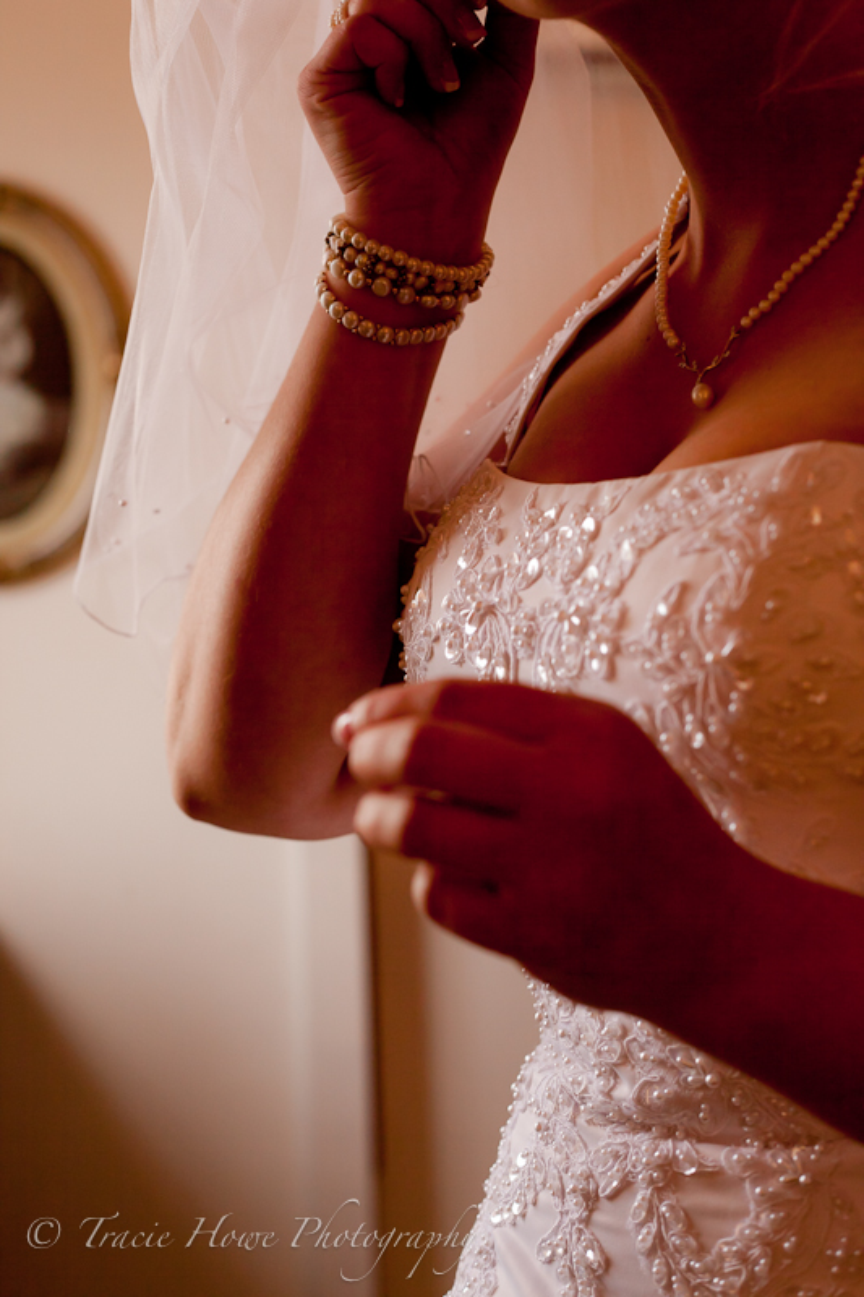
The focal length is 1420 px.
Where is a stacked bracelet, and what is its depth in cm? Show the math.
Position in the image: (402, 271)
Endpoints: (325, 250), (480, 292)
Apparent span = sqrt((480 - 325)**2 + (292 - 250)**2) = 161 px
Actual span ~ 6.5 cm
Depth = focal length * actual span / apparent span = 1420 * 6.5 / 161 = 57.3 cm
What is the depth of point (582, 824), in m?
0.37
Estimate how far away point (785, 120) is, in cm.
53.4
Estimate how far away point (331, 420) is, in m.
0.58
